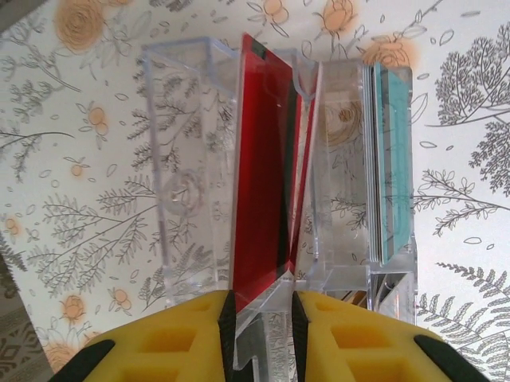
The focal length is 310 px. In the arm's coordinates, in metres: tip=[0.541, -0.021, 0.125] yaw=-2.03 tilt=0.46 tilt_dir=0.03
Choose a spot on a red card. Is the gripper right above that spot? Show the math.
Red card: at (263, 183)
Going straight down, the gripper lands at: (277, 279)
Error right in the image ≈ -0.003 m
Error up in the image ≈ 0.036 m
Image right, in the arm's axes = (cos(yaw), sin(yaw)) = (cos(-2.03), sin(-2.03)) = (-0.443, -0.896)
Image up, in the arm's axes = (-sin(yaw), cos(yaw)) = (0.896, -0.443)
Move = error right · image right + error up · image up = -0.003 · (-0.443, -0.896) + 0.036 · (0.896, -0.443) = (0.034, -0.013) m
New position = tip + move = (0.541, -0.021) + (0.034, -0.013) = (0.575, -0.034) m
Distance to move = √(0.034² + (-0.013)²) = 0.036 m
Lined up (within 0.02 m)? 0.036 ≥ 0.02, so no
